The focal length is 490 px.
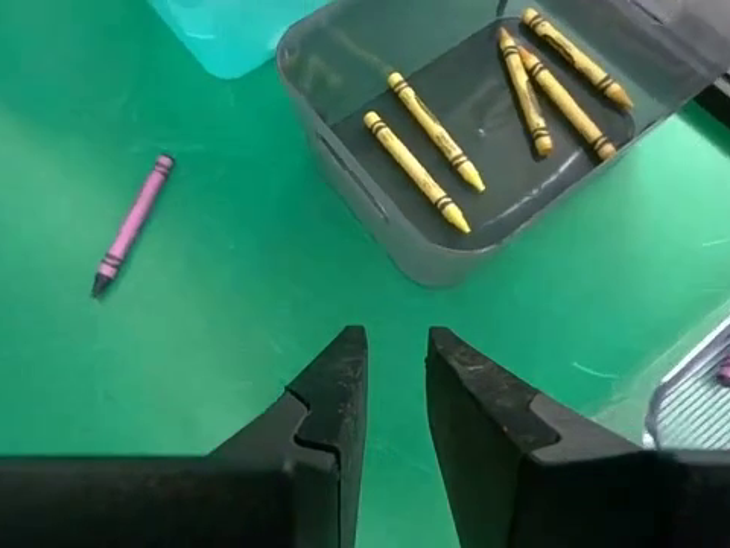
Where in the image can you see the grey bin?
(393, 251)

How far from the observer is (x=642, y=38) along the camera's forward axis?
10.97 inches

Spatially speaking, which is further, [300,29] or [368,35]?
[368,35]

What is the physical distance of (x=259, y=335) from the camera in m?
0.266

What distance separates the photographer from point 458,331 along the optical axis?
267 millimetres

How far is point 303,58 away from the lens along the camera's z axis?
0.239 meters

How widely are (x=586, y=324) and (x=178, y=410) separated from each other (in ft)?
0.722

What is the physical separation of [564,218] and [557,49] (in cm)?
11.3

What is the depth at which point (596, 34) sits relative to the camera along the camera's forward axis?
0.994ft

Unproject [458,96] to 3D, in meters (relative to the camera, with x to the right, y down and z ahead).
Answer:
(0.058, -0.110, 0.306)

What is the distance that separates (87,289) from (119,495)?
276 mm

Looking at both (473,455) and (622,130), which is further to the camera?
(622,130)

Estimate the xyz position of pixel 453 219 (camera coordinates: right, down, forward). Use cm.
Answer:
(4.9, -3.0, 27.6)

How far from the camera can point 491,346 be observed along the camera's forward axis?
0.870 feet

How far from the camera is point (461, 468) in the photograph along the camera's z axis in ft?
0.275

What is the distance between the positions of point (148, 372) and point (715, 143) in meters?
0.358

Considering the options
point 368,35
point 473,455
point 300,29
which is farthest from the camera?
point 368,35

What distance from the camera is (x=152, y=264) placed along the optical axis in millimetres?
278
